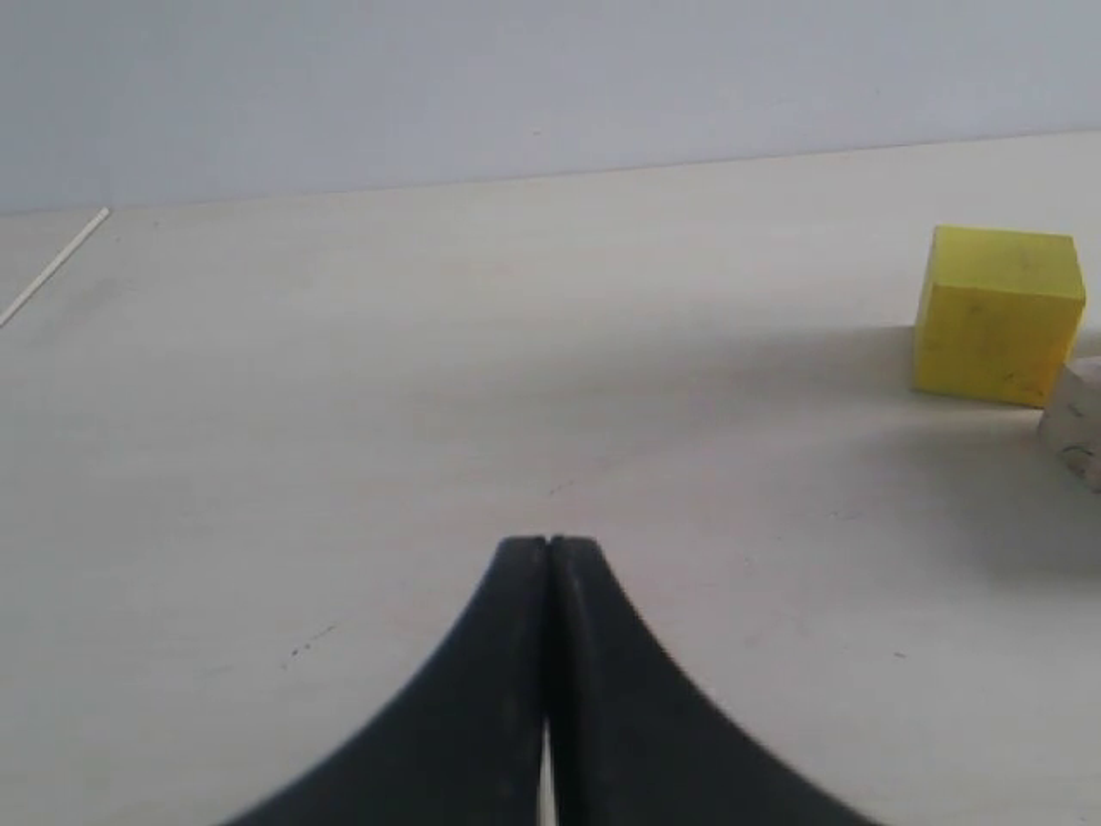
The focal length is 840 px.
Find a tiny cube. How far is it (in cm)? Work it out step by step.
Pixel: (1003, 296)
Opposite edges: (988, 398), (1011, 232)
Apparent size = √((1011 − 988)² + (398 − 232)²) = 168 px
Actual size ≈ 7.9 cm
Depth = focal length × actual size ÷ apparent size = 840 × 7.9 ÷ 168 = 39.5 cm
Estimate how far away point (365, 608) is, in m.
0.33
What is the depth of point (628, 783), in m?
0.06
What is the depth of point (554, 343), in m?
0.47
